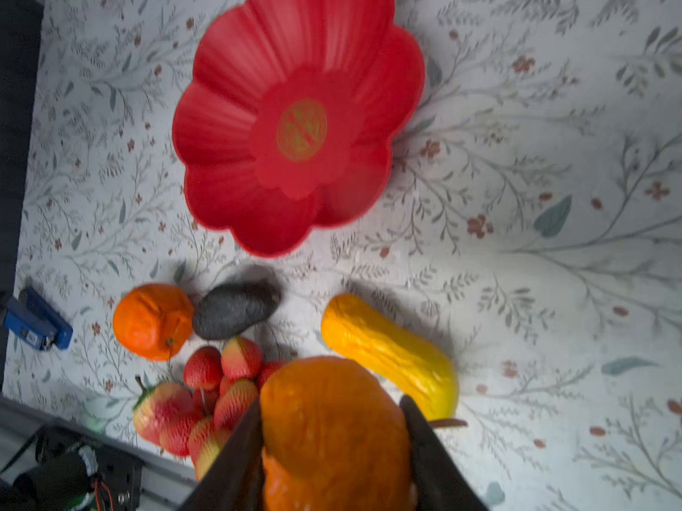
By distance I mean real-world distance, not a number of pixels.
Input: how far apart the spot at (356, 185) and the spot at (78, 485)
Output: 46.9cm
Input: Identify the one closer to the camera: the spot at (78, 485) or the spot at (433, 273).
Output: the spot at (433, 273)
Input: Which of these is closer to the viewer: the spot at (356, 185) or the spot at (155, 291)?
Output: the spot at (356, 185)
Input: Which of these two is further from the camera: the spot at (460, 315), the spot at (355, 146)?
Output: the spot at (355, 146)
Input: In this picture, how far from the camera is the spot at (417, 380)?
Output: 20.1cm
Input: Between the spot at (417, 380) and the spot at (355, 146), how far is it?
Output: 19.7cm
